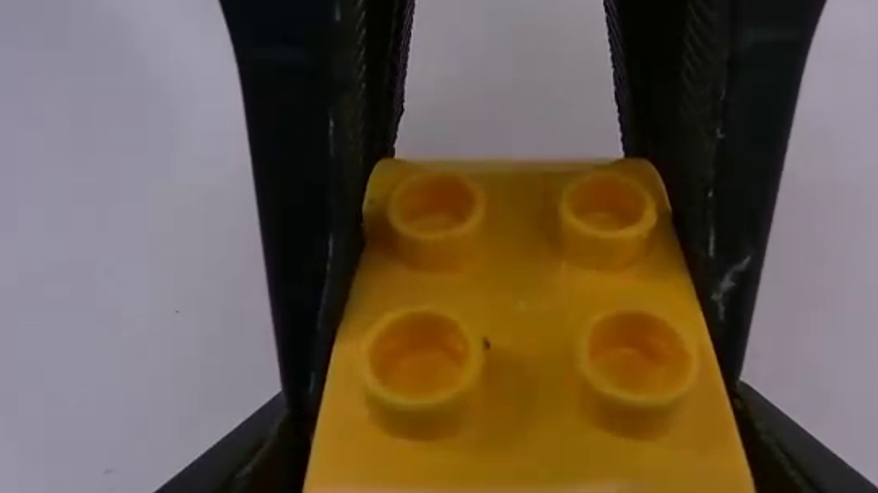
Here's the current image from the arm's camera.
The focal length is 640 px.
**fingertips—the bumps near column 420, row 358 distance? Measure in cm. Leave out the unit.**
4.4

